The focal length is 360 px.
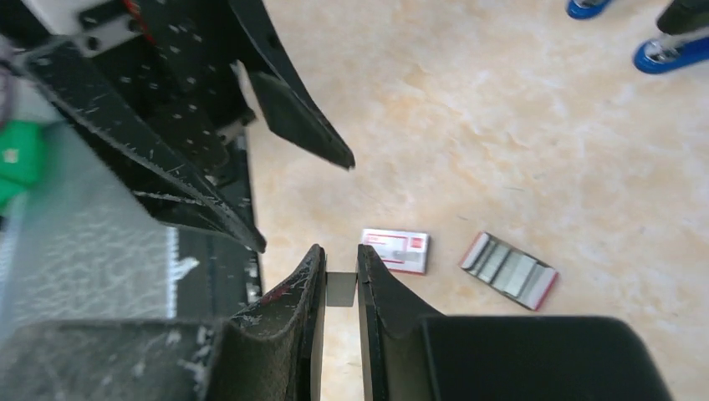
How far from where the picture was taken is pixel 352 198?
0.41 meters

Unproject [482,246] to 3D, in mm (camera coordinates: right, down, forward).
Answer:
(116, 39, 329)

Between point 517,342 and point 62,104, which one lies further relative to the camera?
point 62,104

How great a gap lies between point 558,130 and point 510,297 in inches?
6.74

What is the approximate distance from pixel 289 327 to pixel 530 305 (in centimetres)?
28.6

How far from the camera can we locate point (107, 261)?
1.685 feet

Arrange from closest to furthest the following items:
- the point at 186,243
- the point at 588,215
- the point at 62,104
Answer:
the point at 62,104
the point at 588,215
the point at 186,243

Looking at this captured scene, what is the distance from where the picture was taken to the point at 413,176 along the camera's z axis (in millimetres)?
391

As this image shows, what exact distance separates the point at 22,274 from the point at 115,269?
21.6cm

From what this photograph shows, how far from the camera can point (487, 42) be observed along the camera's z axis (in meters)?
0.42

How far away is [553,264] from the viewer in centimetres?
31.1

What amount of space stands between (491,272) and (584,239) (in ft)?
0.27

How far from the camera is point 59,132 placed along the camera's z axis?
70.3cm

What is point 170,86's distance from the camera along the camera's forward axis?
19.8 cm

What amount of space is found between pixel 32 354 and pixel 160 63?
0.20m

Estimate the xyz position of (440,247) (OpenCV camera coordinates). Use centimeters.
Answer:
(8.3, 4.4, 35.3)

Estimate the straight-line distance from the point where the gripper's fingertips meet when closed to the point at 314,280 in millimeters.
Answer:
46

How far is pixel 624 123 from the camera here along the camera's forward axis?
331mm

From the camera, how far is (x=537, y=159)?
1.143 feet

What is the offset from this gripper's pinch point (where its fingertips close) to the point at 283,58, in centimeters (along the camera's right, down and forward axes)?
(-3.5, -10.0, 5.1)

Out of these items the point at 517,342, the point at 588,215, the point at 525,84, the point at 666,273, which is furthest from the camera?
the point at 525,84

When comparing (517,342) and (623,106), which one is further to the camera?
(623,106)

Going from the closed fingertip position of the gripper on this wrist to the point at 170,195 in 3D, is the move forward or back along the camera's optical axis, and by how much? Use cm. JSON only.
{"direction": "forward", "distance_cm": 3.9}

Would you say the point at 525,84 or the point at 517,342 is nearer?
the point at 517,342

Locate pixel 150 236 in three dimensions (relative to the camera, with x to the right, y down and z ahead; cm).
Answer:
(-28.3, 4.6, 49.9)

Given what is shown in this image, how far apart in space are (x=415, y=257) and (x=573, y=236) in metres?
0.14

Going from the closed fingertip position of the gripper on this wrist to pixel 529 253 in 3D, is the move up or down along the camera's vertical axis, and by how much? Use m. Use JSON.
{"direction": "down", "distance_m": 0.025}
